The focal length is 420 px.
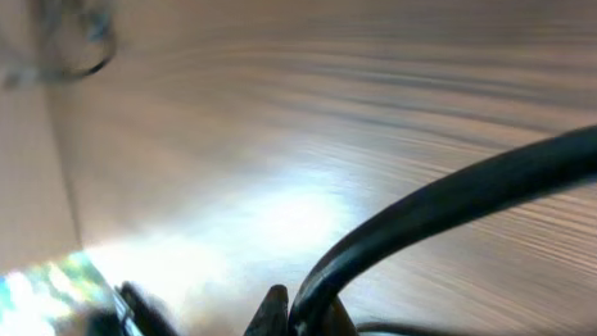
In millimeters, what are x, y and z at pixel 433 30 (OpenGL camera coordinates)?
(53, 54, -161)

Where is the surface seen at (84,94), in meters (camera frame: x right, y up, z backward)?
(-0.322, 0.111, -0.627)

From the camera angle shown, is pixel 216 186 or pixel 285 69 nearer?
pixel 285 69

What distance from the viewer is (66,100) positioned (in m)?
0.740

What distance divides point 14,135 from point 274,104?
815 mm

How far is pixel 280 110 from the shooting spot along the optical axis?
253 mm

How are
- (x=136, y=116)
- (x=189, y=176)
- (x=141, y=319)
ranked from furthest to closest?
(x=141, y=319) → (x=136, y=116) → (x=189, y=176)

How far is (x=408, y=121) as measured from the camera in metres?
0.181

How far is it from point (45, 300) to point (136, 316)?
7.319 ft

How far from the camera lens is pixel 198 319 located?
0.457 metres

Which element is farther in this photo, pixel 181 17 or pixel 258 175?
pixel 181 17

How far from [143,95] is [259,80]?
219mm

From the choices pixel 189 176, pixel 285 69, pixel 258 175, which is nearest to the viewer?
pixel 285 69

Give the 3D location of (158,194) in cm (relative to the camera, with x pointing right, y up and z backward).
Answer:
(-15.5, -2.9, -46.6)

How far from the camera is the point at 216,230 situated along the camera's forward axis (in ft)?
1.201

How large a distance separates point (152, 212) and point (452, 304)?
395 millimetres

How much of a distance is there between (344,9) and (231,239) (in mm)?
215

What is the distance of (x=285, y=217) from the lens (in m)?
0.274

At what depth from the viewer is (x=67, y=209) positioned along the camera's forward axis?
0.931m

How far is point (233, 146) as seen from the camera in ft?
1.008

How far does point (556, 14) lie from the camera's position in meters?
0.127

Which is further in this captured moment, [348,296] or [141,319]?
[141,319]
